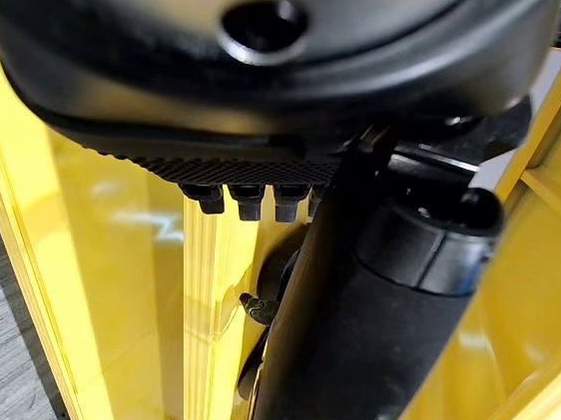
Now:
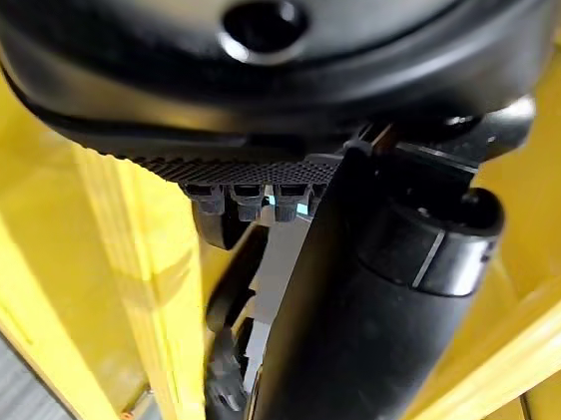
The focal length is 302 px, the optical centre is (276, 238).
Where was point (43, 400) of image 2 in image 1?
out of view
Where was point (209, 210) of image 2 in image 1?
on the gripper
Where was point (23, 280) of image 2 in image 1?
[81, 333]
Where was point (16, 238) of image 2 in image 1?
[85, 296]
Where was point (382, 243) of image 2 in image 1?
on the gripper
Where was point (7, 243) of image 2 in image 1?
[77, 300]
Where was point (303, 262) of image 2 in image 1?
on the gripper
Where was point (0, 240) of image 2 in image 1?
[73, 298]
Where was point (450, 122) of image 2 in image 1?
on the gripper
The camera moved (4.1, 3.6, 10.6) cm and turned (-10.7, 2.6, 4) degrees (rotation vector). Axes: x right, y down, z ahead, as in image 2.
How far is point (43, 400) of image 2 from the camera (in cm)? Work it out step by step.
Same point in image 1: out of view, so can't triangulate
Estimated depth ≈ 97.6 cm
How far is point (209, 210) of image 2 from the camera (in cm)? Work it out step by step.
Same point in image 1: it moves with the camera, so can't triangulate
Estimated depth ≈ 15.8 cm
